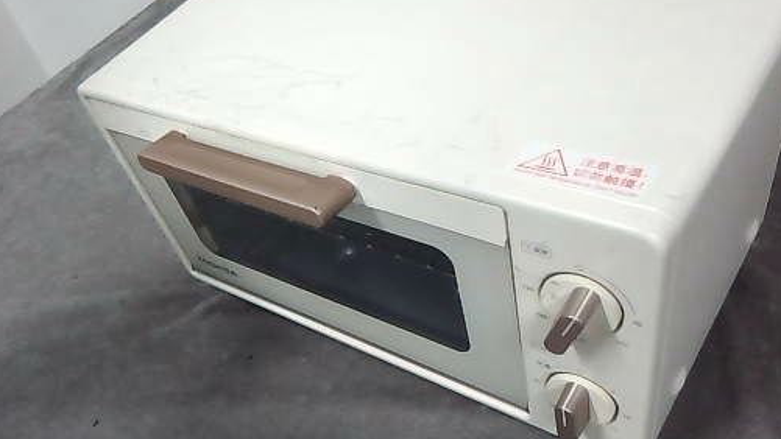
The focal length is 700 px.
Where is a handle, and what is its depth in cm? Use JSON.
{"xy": [300, 196], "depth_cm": 33.8}
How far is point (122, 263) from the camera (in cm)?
64.1
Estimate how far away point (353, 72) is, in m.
0.374
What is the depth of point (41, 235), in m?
0.699
